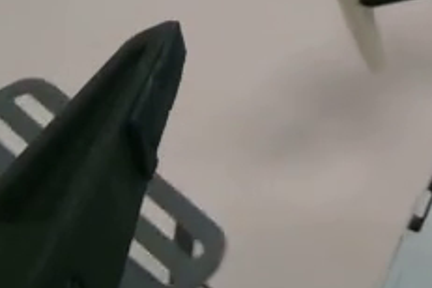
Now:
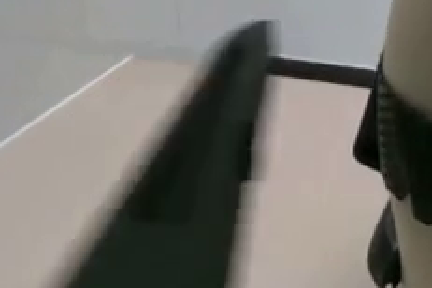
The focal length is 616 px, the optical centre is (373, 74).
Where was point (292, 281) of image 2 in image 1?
[333, 34]
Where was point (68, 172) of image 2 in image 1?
out of view
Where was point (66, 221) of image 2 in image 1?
out of view
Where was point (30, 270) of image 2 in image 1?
out of view
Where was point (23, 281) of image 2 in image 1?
out of view
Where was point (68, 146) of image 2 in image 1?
out of view
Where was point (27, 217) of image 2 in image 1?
out of view
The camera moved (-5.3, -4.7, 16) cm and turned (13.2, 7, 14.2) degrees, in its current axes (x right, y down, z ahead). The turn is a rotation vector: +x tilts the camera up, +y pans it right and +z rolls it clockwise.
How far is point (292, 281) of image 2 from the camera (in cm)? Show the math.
In image 1: (333, 34)
Lens distortion: small
With the camera's turn undone = (333, 34) rotated by (-13.2, -7, -14.2) degrees = (265, 197)
Parallax in y = 197 − 281 = -84 px
Pixels from centre = 197 − 74 = 123 px
Depth = (focal length × move down − pixels from centre × move ahead) ÷ parallax = (616 × (-4.7) − 123 × 16) ÷ (-84) = (-2895.2 − 1968) ÷ (-84) = -4863.2 ÷ (-84) = 57.9 cm
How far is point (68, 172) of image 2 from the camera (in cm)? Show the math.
In image 1: out of view, so can't triangulate
Depth ≈ 71.5 cm
